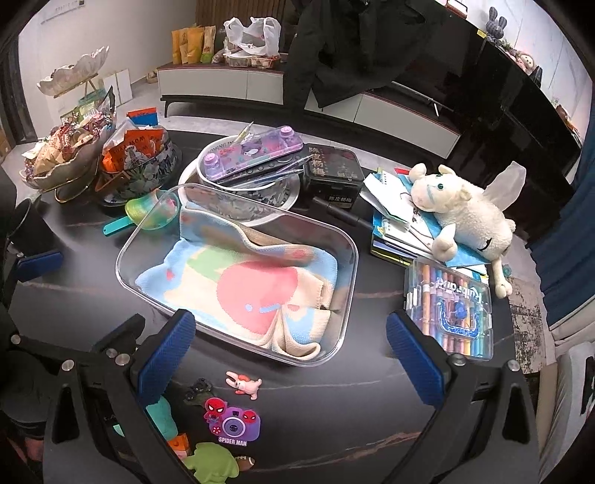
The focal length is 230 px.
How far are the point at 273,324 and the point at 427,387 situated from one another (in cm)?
18.2

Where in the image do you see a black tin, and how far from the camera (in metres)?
[333,171], 0.351 metres

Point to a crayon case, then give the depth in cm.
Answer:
(452, 309), 26.7 cm

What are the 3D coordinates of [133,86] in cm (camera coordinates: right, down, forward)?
(-176.5, -173.6, 163.3)

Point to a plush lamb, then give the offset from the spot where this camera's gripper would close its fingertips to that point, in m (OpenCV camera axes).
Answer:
(465, 212), offset (0.303, -0.088, 0.183)

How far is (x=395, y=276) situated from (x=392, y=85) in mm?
1394

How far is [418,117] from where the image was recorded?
0.991 metres

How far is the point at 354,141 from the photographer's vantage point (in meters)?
1.272

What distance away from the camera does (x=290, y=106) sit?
1.095 m

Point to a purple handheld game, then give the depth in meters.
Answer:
(247, 153), 0.327 meters

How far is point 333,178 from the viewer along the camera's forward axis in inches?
13.51

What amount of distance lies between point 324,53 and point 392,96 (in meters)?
0.462

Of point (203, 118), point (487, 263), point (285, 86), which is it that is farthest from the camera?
point (203, 118)

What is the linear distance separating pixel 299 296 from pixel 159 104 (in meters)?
2.027

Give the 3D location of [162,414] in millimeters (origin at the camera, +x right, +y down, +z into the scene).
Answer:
(-136, 181, 160)

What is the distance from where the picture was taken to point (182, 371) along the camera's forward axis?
21.7 centimetres

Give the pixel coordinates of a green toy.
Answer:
(210, 464)

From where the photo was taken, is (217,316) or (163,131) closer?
(217,316)

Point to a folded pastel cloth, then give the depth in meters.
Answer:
[242,283], 0.286 meters

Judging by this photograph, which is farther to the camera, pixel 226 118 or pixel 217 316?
pixel 226 118

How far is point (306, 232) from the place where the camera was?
0.266 metres

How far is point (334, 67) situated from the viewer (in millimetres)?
977

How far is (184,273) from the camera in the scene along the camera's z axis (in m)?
0.281
